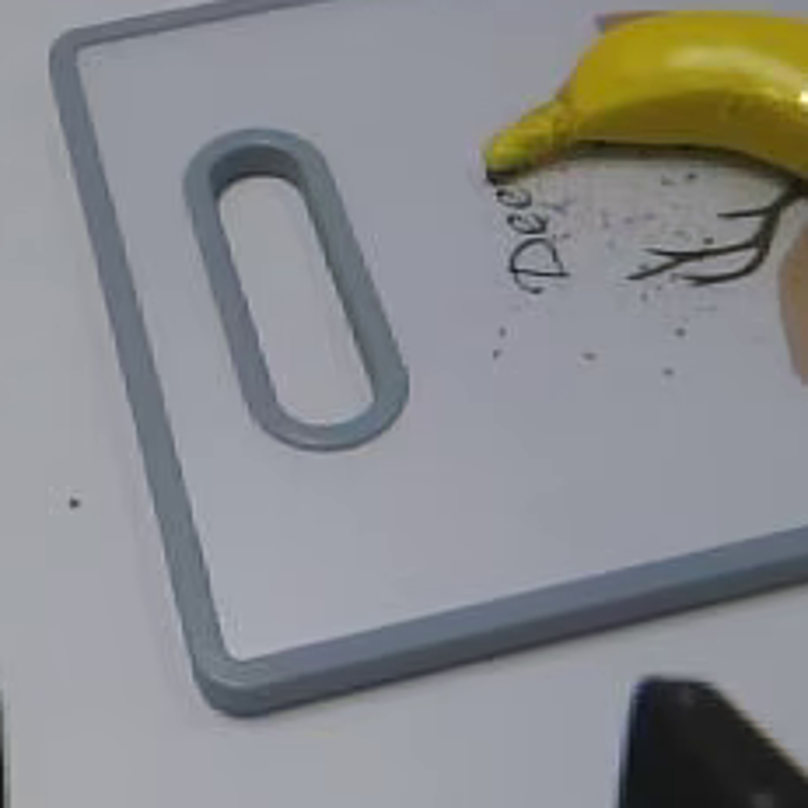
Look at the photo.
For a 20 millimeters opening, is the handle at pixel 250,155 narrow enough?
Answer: No.
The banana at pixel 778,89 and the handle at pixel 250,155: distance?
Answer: 142 millimeters.
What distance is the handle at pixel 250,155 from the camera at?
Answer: 481 millimeters.
